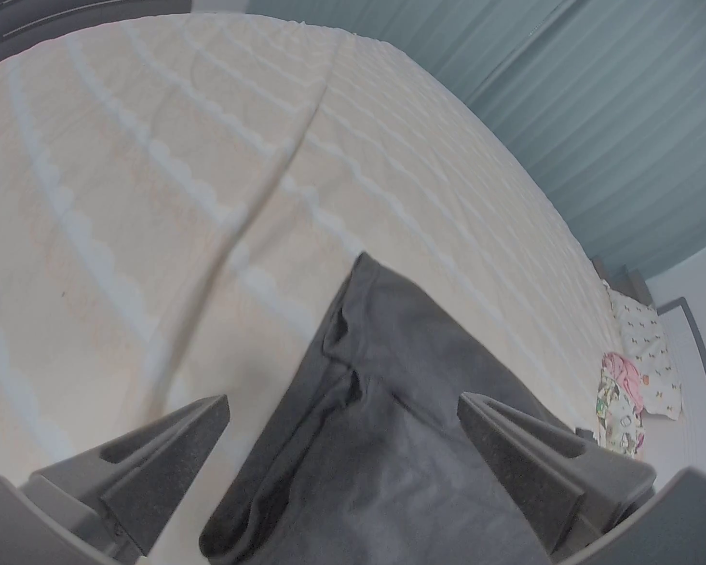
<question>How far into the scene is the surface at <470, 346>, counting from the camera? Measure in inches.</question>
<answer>The camera is 8.1 inches from the surface at <470, 346>.</answer>
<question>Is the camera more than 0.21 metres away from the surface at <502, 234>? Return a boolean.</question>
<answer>True</answer>
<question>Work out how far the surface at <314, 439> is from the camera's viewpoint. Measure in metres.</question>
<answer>Depth: 0.119 metres.</answer>
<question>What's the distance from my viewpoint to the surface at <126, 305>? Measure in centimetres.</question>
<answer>It's about 9.8 centimetres away.</answer>
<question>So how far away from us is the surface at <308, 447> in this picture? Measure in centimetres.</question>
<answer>Close to 11.6 centimetres.</answer>
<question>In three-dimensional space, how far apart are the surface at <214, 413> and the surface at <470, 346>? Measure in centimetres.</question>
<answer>Around 20.1 centimetres, point to point.</answer>
